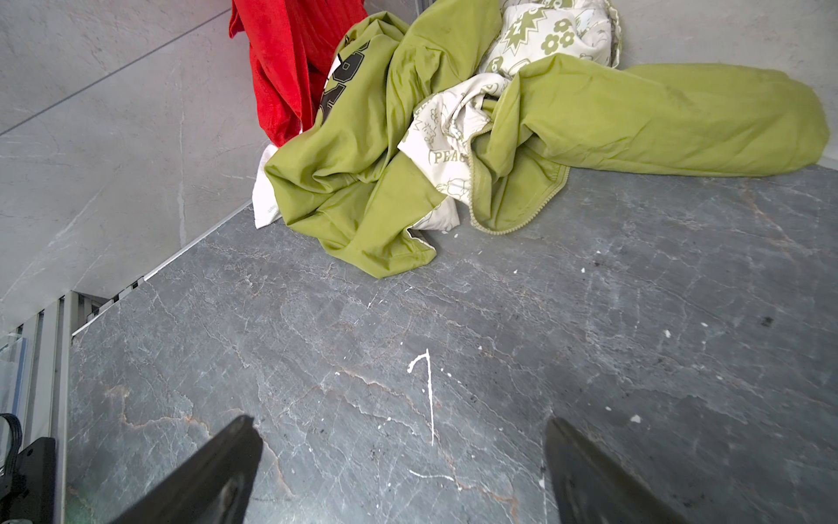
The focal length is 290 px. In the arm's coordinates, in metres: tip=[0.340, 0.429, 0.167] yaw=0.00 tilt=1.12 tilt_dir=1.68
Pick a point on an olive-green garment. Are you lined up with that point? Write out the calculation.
Olive-green garment: at (667, 118)
Where the gripper would land if lowered vertically: (445, 464)
Error right in the image ≈ 0.223 m
Error up in the image ≈ 0.227 m
Image right, in the arm's axes = (cos(yaw), sin(yaw)) = (cos(0.00), sin(0.00)) = (1.000, 0.000)
Image up, in the arm's axes = (-sin(yaw), cos(yaw)) = (0.000, 1.000)
Move = error right × image right + error up × image up = 0.223 × (1.000, 0.000) + 0.227 × (0.000, 1.000) = (0.223, 0.227) m
Goal = tip + move = (0.340, 0.429) + (0.223, 0.227) = (0.563, 0.656) m
Distance to move = √(0.223² + 0.227²) = 0.318 m
Lined up (within 0.02 m)? 0.318 ≥ 0.02, so no
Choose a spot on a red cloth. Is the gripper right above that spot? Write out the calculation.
Red cloth: at (295, 31)
Where the gripper would land if lowered vertically: (445, 464)
Error right in the image ≈ -0.121 m
Error up in the image ≈ 0.386 m
Image right, in the arm's axes = (cos(yaw), sin(yaw)) = (cos(0.00), sin(0.00)) = (1.000, 0.000)
Image up, in the arm's axes = (-sin(yaw), cos(yaw)) = (0.000, 1.000)
Move = error right × image right + error up × image up = -0.121 × (1.000, 0.000) + 0.386 × (0.000, 1.000) = (-0.121, 0.386) m
Goal = tip + move = (0.340, 0.429) + (-0.121, 0.386) = (0.219, 0.815) m
Distance to move = √((-0.121)² + 0.386²) = 0.405 m
Lined up (within 0.02 m)? 0.405 ≥ 0.02, so no
